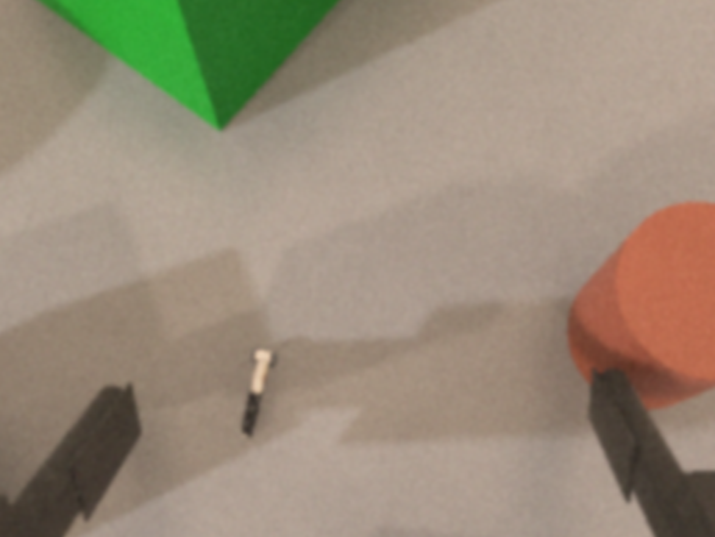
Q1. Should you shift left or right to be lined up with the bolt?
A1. left

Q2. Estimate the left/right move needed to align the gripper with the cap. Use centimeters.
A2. right 5.5

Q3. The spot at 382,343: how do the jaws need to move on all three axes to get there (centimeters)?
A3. right 0.3 / up 0.4 / forward 1.8

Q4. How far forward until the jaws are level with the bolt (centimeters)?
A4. 0.7

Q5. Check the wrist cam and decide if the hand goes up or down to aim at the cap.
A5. up

